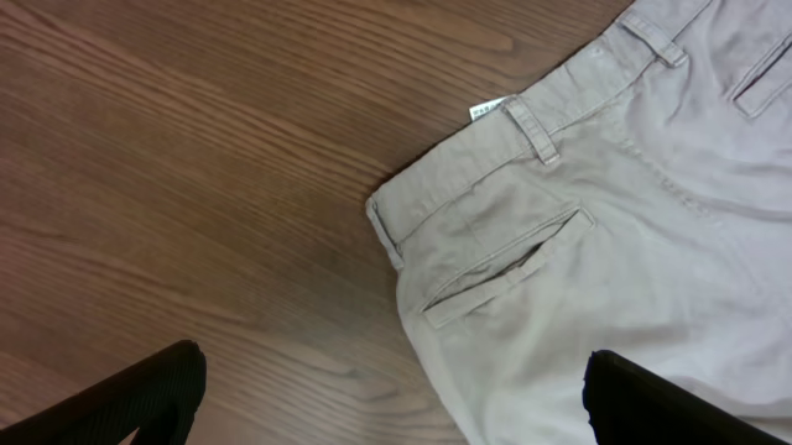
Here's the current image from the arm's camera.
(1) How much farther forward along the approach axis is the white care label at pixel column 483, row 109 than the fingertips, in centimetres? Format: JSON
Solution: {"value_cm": 23.8}
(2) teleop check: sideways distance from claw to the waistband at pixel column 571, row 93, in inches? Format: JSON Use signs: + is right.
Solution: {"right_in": 5.1}
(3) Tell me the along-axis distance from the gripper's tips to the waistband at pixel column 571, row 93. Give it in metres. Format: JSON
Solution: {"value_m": 0.237}
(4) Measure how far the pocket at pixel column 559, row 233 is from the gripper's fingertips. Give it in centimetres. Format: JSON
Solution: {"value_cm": 24.5}
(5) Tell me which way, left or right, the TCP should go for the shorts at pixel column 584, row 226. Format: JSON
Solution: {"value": "right"}
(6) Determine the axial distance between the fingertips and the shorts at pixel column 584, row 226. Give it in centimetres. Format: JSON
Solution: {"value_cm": 20.0}
